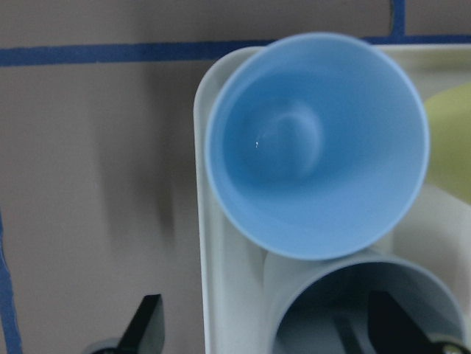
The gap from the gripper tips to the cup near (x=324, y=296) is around 0.065m.
